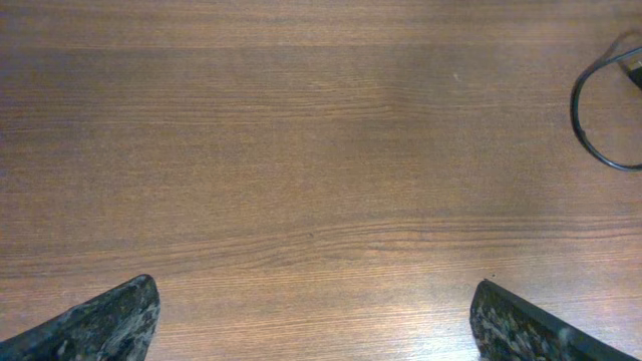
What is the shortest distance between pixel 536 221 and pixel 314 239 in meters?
0.275

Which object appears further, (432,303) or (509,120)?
(509,120)

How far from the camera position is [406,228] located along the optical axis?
0.384 m

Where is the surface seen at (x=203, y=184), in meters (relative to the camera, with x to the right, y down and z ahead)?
(-0.136, 0.003, 0.374)

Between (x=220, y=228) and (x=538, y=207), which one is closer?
(x=220, y=228)

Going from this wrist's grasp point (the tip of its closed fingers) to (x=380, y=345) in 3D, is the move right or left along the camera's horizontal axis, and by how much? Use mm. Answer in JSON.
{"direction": "right", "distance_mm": 65}

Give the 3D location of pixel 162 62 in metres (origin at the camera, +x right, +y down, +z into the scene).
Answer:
(-0.199, -0.147, 0.403)

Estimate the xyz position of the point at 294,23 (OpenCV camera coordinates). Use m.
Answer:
(-0.036, -0.209, 0.431)

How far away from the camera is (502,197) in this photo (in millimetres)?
403

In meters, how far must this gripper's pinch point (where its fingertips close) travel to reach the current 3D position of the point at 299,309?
0.281

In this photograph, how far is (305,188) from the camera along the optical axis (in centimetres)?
38.4

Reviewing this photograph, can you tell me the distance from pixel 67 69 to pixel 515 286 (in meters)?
0.594

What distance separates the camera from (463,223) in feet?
1.282

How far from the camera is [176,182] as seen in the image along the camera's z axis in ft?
1.222

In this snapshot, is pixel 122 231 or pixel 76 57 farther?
pixel 76 57

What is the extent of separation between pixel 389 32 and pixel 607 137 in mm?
326

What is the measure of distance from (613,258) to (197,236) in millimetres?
501

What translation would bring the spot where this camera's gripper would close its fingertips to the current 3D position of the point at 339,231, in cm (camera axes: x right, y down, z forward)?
(2.1, 2.4, 28.1)

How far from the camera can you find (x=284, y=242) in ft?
1.207

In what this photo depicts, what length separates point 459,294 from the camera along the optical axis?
0.372 m

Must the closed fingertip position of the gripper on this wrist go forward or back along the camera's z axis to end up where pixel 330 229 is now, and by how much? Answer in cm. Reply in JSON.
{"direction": "forward", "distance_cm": 28.0}

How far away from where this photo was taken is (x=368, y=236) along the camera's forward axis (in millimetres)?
378

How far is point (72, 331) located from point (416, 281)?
357 millimetres

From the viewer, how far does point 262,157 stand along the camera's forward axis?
387mm

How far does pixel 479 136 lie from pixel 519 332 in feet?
1.274
